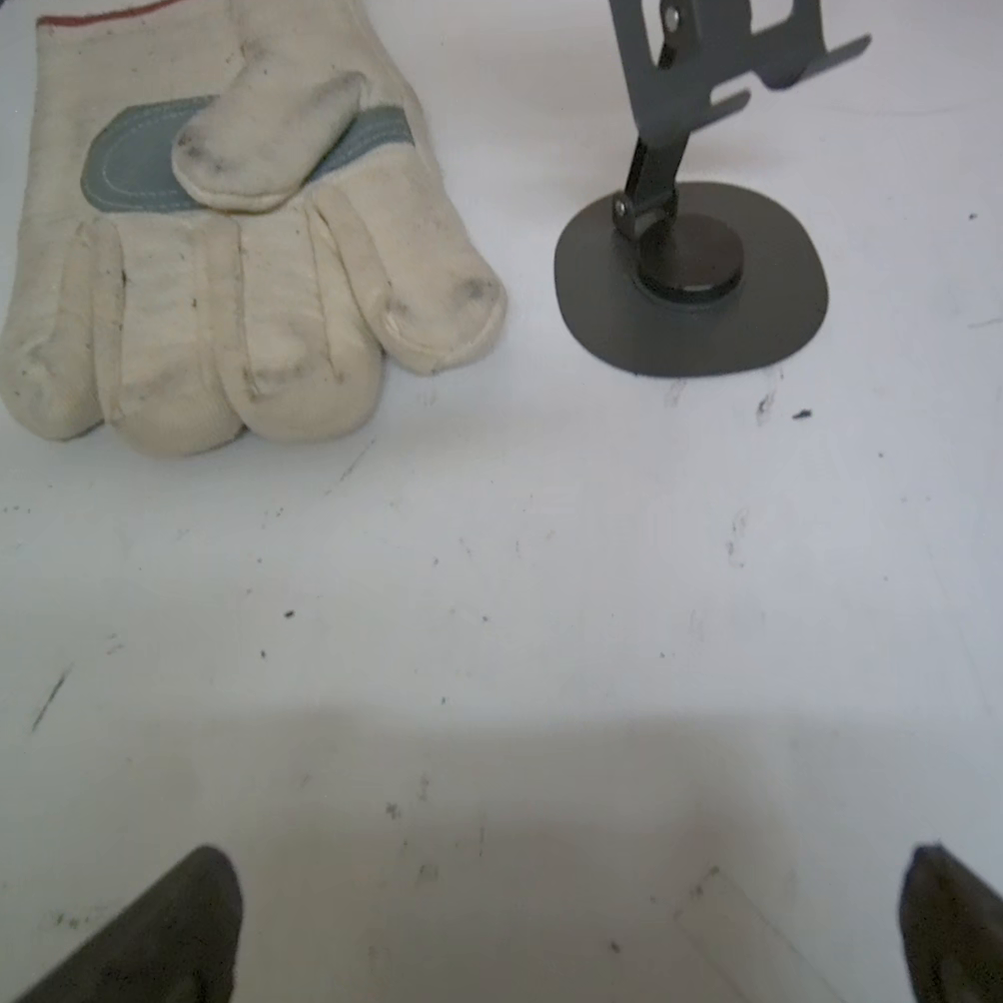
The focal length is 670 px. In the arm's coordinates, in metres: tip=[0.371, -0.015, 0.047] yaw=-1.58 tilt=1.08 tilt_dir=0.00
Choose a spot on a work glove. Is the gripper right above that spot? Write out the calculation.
Work glove: at (239, 217)
Spot straight below the gripper: (574, 910)
Gap right in the picture ≈ -0.103 m
Gap up in the picture ≈ 0.174 m
Picture right, in the arm's axes = (cos(yaw), sin(yaw)) = (cos(-1.58), sin(-1.58)) = (-0.009, -1.000)
Picture up, in the arm's axes = (-sin(yaw), cos(yaw)) = (1.000, -0.009)
Move = gap right · picture right + gap up · picture up = -0.103 · (-0.009, -1.000) + 0.174 · (1.000, -0.009) = (0.175, 0.101) m
Target = tip + move = (0.371, -0.015) + (0.175, 0.101) = (0.546, 0.086) m
Length of the move = √(0.175² + 0.101²) = 0.202 m
Lined up (within 0.02 m)? 0.202 ≥ 0.02, so no
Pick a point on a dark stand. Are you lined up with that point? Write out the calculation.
Dark stand: at (691, 269)
Spot straight below the gripper: (574, 910)
Gap right in the picture ≈ 0.036 m
Gap up in the picture ≈ 0.153 m
Picture right, in the arm's axes = (cos(yaw), sin(yaw)) = (cos(-1.58), sin(-1.58)) = (-0.009, -1.000)
Picture up, in the arm's axes = (-sin(yaw), cos(yaw)) = (1.000, -0.009)
Move = gap right · picture right + gap up · picture up = 0.036 · (-0.009, -1.000) + 0.153 · (1.000, -0.009) = (0.153, -0.037) m
Target = tip + move = (0.371, -0.015) + (0.153, -0.037) = (0.524, -0.052) m
Length of the move = √(0.153² + (-0.037)²) = 0.157 m
Lined up (within 0.02 m)? 0.157 ≥ 0.02, so no
